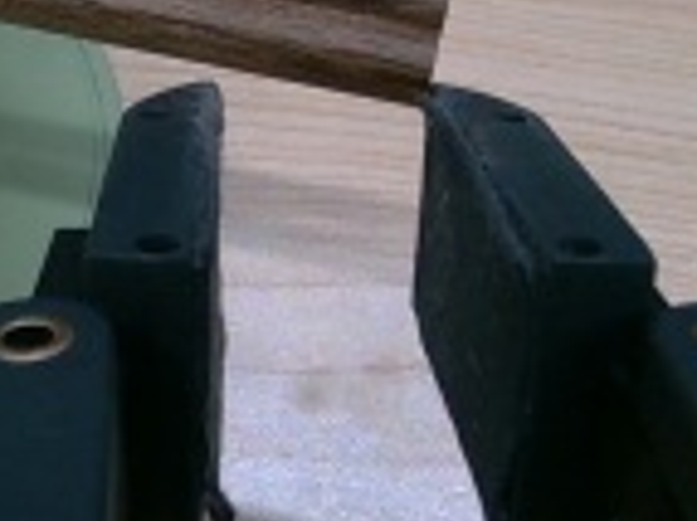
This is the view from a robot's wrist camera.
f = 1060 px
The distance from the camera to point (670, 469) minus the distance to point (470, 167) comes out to -21 mm.
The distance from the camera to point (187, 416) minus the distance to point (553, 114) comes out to -128 mm.
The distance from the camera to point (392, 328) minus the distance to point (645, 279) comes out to 98 mm.
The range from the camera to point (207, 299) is 77 mm.
